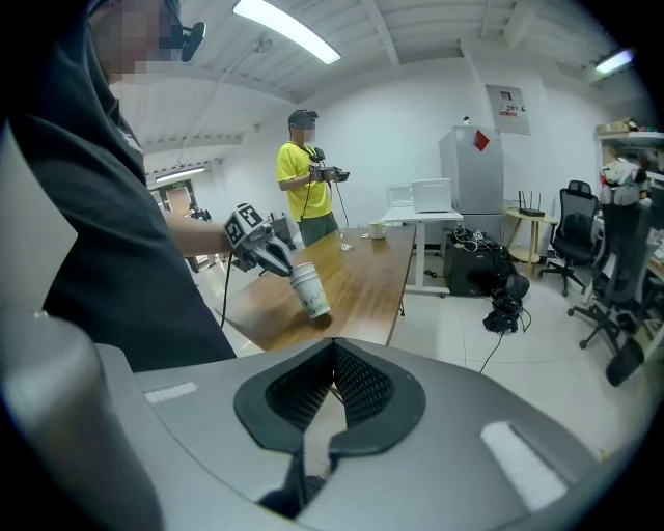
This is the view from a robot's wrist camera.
Query: Point to any cups, then give the depth in inches.
Result: (310, 290), 14.0in
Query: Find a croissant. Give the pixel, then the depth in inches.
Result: Croissant not found
